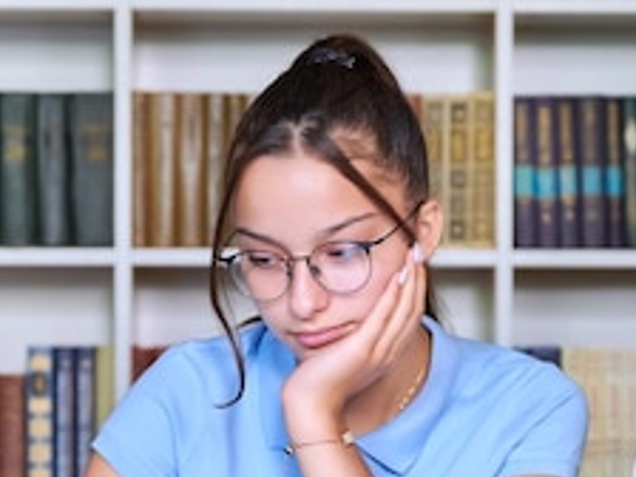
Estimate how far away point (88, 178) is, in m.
3.492
